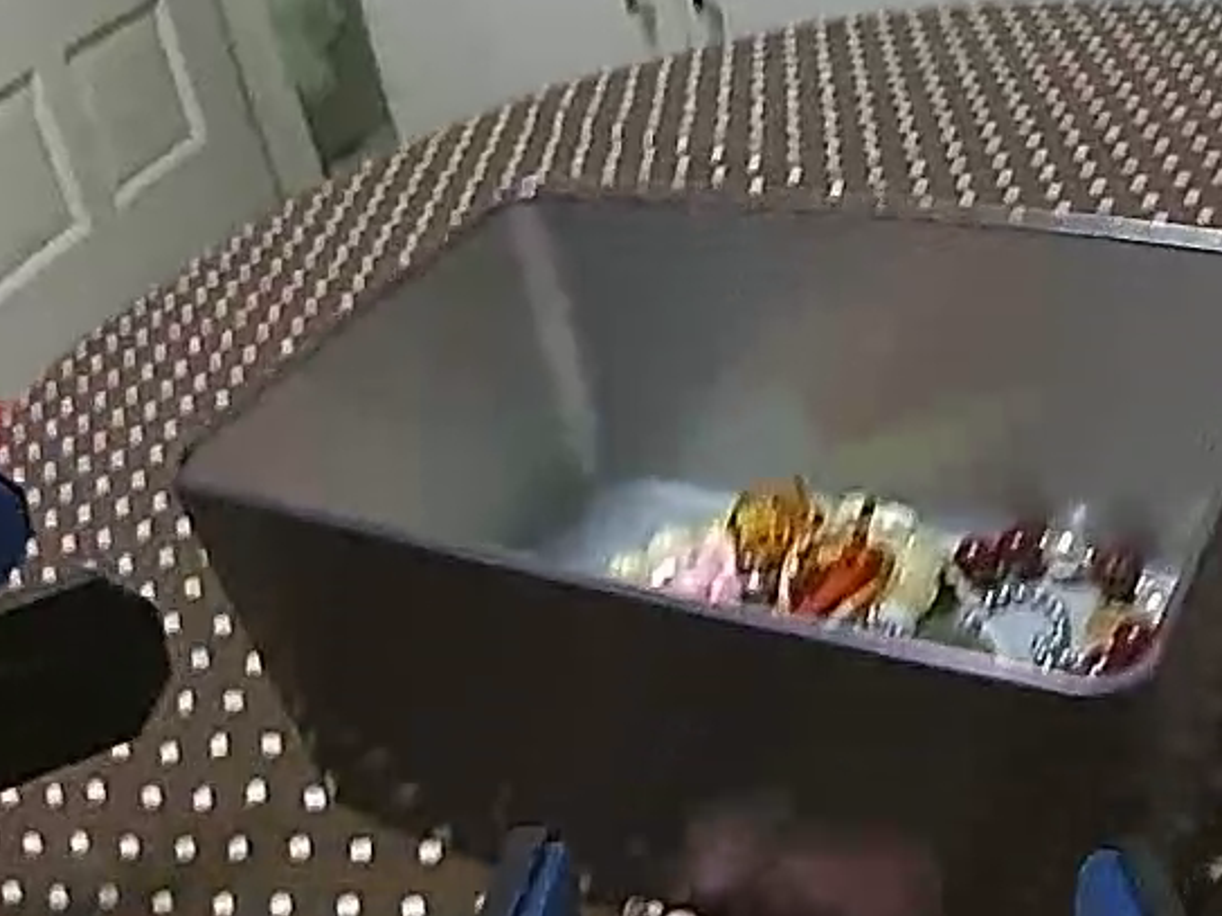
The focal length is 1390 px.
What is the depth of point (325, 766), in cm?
21.3
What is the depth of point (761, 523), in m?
0.24
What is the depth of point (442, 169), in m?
0.44
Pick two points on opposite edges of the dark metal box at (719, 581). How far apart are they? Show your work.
Real size ≈ 11.2 cm
Edge pixels: (605, 900), (855, 207)
Size in the image = √((855 - 605)² + (900 - 207)²) = 737 px
